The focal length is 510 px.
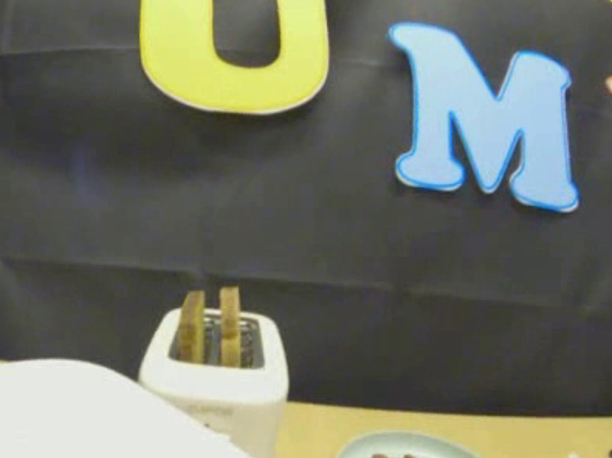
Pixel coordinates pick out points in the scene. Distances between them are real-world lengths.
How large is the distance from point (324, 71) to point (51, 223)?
1.726 feet

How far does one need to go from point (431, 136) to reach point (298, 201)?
0.250 metres

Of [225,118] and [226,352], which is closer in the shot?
[226,352]

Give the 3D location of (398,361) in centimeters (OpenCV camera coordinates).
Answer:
(16.5, 22.8, 78.4)

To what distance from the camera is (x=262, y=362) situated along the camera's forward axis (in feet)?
1.457

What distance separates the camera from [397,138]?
2.518 feet

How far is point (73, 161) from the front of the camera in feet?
2.370

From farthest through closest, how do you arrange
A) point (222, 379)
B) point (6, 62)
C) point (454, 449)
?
point (6, 62) → point (454, 449) → point (222, 379)

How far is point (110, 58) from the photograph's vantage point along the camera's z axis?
722 mm

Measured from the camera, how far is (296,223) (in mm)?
765

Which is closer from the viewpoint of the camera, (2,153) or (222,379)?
(222,379)

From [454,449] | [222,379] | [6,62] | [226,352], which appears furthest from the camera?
[6,62]

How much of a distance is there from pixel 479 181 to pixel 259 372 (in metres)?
0.527

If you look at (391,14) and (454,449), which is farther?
(391,14)

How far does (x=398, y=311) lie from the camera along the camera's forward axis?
77.5 cm

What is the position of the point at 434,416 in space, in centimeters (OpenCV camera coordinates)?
(23.8, 31.9, 74.9)

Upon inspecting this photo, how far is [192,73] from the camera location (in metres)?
0.731

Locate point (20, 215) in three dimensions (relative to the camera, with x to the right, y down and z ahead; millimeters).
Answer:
(-462, -34, 715)

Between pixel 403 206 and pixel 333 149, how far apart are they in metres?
0.142

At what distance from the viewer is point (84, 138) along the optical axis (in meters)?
0.722

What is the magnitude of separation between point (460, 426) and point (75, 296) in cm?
68.7

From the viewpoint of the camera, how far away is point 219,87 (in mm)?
736

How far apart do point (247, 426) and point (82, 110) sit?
0.607 meters
